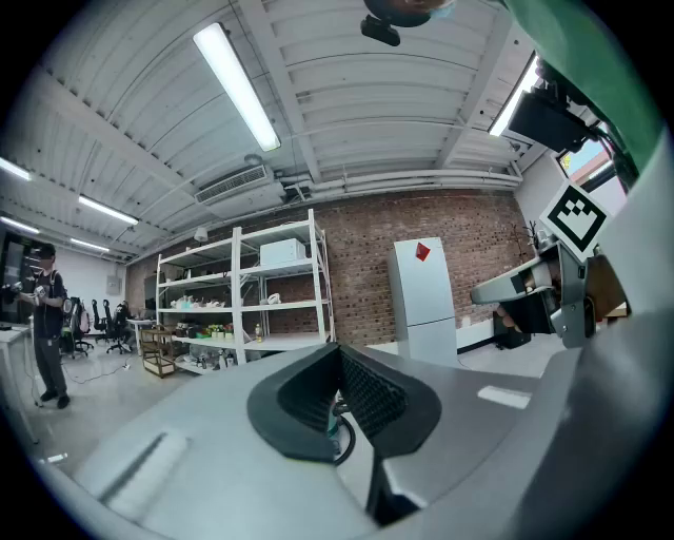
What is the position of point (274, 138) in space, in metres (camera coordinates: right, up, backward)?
(-0.552, 1.182, -1.181)

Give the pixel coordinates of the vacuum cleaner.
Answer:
(333, 425)

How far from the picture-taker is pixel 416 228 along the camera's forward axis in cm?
212.7

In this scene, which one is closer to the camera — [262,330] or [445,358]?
[445,358]

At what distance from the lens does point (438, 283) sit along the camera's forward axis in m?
1.40

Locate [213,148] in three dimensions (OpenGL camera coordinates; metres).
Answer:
(-1.471, 1.446, -1.382)

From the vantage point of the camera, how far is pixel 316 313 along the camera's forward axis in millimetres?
2117

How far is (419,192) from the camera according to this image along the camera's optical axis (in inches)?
87.23

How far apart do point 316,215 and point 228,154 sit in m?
1.49

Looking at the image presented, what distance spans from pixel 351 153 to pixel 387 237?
50.25 inches

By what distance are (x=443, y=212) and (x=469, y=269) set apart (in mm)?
940

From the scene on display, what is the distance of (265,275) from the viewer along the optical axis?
2077 mm

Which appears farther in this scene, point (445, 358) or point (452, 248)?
point (452, 248)

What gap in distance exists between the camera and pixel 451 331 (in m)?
1.30

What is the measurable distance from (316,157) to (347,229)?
1091mm

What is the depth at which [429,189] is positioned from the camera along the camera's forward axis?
220.3cm

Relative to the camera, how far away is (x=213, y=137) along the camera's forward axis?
1.24 meters
